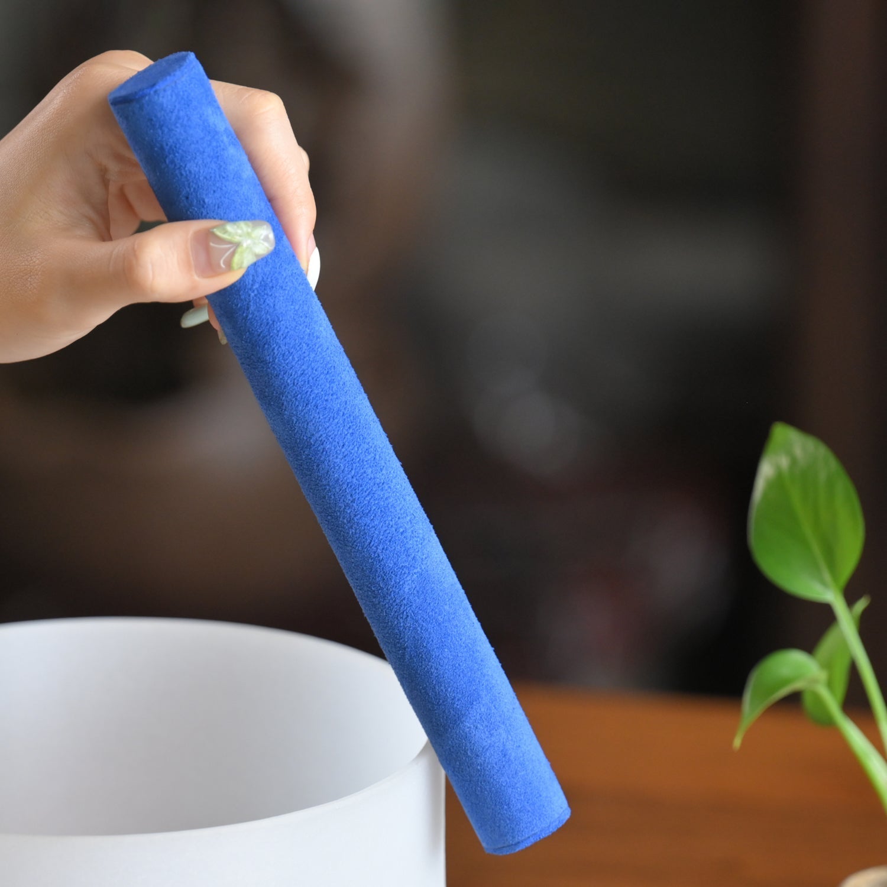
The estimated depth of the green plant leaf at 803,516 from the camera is 521 mm.
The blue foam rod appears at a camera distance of 376 mm.
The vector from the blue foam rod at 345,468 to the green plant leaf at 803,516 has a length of 206 mm.
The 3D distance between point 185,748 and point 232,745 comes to 16 mm.
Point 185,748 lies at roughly 472 mm from the camera.
